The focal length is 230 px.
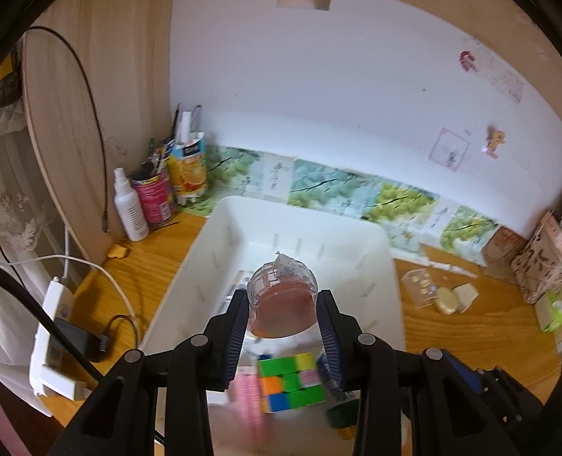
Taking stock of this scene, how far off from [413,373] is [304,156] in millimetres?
400

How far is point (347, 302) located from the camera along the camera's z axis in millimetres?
311

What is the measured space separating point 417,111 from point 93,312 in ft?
2.00

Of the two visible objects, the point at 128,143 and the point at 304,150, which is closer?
the point at 128,143

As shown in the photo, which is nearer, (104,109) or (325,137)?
(104,109)

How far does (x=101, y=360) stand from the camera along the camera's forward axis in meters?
0.19

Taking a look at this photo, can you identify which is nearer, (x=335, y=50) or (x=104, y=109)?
(x=104, y=109)

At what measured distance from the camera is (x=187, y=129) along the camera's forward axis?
348 millimetres

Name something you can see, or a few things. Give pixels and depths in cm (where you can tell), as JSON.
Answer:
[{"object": "white bin", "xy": [221, 227], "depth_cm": 32.6}, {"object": "colour cube", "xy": [292, 380], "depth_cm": 17.9}, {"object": "clear jar", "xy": [282, 298]}]

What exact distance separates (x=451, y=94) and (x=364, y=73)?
161 mm

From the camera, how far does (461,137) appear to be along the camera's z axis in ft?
0.99

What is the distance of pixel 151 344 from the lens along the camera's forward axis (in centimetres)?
16.6

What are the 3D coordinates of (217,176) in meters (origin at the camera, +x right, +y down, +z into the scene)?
(-0.139, -0.113, 0.483)

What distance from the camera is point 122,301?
26.5cm

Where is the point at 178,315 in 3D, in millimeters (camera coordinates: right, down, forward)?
(-112, 94, 219)

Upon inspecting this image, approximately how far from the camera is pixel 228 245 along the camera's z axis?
0.35m

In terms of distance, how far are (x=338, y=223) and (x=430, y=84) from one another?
11.59 inches

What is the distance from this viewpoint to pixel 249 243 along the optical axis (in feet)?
1.22
